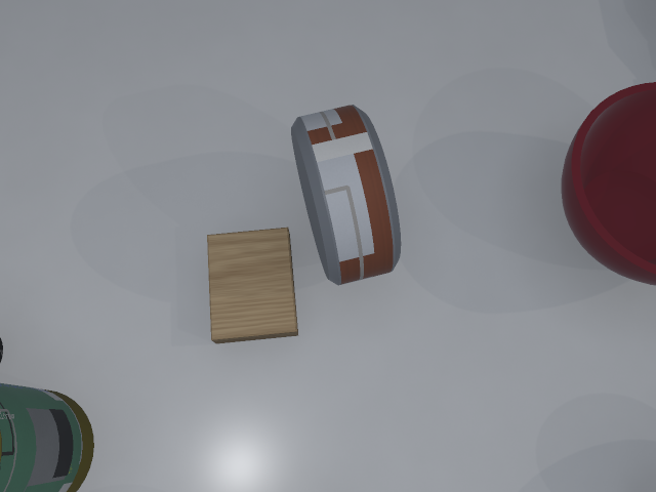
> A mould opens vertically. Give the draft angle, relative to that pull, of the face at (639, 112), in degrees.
about 14°
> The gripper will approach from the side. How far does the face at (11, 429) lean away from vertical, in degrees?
about 0°
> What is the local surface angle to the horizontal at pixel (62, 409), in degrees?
about 90°
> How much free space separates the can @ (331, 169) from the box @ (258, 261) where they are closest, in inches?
about 0.5 inches
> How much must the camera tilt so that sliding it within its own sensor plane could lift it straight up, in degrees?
about 73°
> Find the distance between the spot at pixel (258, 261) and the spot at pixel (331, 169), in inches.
about 3.2 inches
